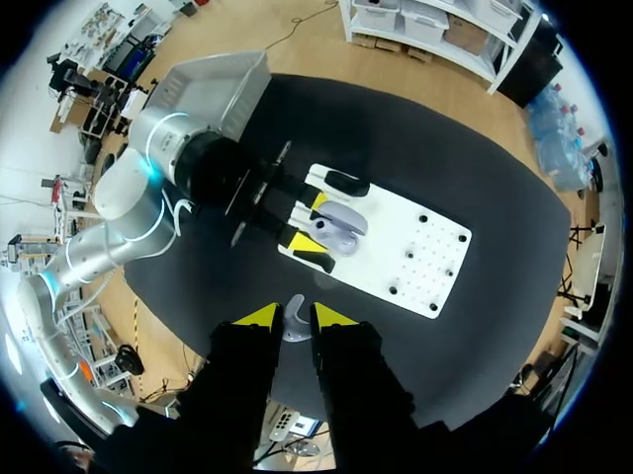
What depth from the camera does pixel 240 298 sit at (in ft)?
1.207

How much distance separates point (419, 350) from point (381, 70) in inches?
59.12

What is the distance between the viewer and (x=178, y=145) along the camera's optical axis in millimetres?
197

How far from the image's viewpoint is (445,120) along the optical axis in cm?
28.1

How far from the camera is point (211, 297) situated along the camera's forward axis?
1.265 feet

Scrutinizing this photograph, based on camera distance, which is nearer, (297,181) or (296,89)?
(297,181)

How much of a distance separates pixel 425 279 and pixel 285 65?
1.614 metres

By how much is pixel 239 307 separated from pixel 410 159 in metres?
0.406

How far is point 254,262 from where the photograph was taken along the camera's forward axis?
0.361 metres

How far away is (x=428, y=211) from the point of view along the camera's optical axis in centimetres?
28.5

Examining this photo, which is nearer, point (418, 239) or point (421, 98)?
point (418, 239)

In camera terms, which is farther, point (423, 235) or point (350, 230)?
point (423, 235)

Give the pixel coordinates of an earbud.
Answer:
(295, 318)

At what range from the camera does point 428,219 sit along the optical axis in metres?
0.285

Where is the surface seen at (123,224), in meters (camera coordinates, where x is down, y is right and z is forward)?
(-0.008, -0.256, 0.215)

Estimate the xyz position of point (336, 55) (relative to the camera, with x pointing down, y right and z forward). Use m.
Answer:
(-1.251, 0.238, 1.092)

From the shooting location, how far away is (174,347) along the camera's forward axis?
1.433 m

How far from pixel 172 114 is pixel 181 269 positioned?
325 millimetres
